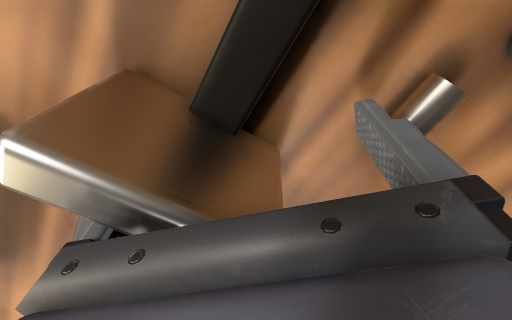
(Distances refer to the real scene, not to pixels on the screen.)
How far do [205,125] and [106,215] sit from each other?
71 mm

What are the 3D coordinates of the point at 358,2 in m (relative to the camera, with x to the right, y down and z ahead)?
(0.051, -0.079, 0.131)

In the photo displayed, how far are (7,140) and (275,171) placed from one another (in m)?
0.112

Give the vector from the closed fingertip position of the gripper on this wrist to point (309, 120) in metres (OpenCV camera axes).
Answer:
(0.032, -0.013, 0.011)

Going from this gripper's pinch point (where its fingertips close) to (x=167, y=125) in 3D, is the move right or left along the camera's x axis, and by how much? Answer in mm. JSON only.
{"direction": "left", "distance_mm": 45}

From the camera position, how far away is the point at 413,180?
0.277ft

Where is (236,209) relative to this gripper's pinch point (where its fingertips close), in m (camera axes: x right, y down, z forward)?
(-0.010, 0.033, -0.047)

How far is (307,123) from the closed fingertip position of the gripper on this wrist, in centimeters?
3.5

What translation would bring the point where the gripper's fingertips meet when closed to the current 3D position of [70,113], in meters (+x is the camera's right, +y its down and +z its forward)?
(-0.073, -0.006, -0.055)

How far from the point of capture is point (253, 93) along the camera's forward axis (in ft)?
0.460

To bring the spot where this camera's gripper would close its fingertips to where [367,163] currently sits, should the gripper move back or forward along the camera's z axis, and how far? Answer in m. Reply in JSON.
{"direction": "forward", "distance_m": 0.026}

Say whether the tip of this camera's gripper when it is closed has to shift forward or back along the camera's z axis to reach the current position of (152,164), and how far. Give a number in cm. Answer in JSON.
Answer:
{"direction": "back", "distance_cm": 5.3}

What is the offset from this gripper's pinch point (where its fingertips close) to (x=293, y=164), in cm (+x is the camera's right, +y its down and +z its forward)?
(2.5, 1.5, 3.0)

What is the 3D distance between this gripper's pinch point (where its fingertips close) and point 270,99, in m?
0.026

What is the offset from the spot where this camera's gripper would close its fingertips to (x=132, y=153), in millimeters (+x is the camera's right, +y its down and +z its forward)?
(-50, 10, -54)

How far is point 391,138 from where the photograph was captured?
0.104 m

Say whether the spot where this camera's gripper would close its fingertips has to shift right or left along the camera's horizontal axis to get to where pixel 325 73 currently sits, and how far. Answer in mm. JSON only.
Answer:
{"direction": "right", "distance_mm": 38}

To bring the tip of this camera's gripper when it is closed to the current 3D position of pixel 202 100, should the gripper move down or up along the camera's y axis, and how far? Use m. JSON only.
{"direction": "up", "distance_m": 0.021}

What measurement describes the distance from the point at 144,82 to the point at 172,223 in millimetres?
91

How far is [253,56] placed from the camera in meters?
0.130
